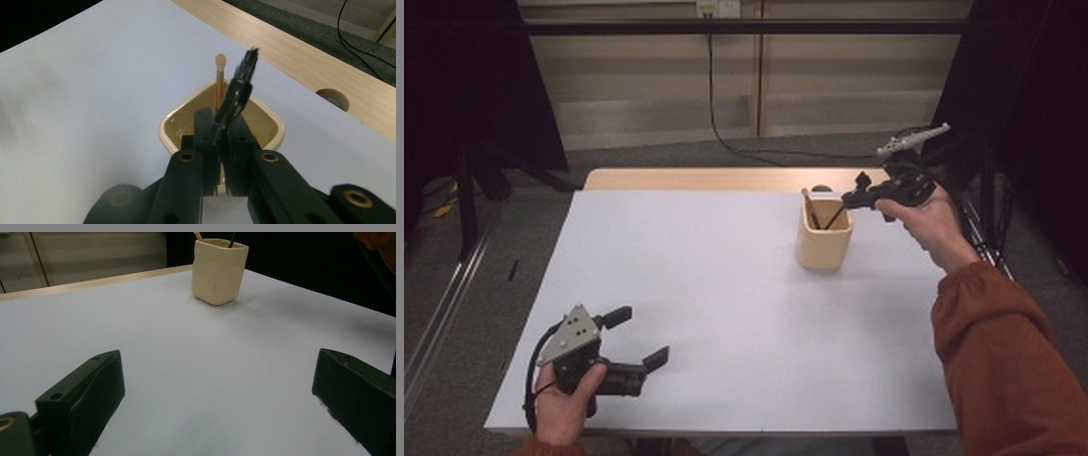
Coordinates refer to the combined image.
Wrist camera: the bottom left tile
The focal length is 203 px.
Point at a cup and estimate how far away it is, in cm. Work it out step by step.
Position in the image: (218, 272)
Endpoints: (192, 267), (244, 269)
Apparent size = √((244 − 192)² + (269 − 267)²) = 52 px
Real size ≈ 10.0 cm
Distance = focal length × real size / apparent size = 203 × 10.0 / 52 = 39.0 cm
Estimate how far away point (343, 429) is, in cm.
20.6
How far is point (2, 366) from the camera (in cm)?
22.0
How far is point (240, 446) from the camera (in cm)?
17.9
